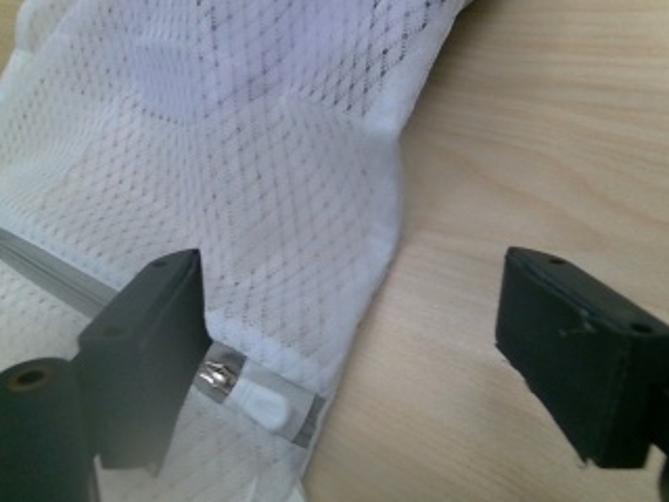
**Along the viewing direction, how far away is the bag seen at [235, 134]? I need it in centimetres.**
about 19.3 cm

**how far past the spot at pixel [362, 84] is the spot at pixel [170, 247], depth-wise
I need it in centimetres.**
about 2.8 cm

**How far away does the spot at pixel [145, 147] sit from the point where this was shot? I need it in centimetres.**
about 22.0 cm

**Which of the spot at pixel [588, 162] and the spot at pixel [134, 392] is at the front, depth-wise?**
the spot at pixel [134, 392]

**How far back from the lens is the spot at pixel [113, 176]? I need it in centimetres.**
about 22.0 cm

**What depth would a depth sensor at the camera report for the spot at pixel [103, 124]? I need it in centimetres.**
about 23.5 cm

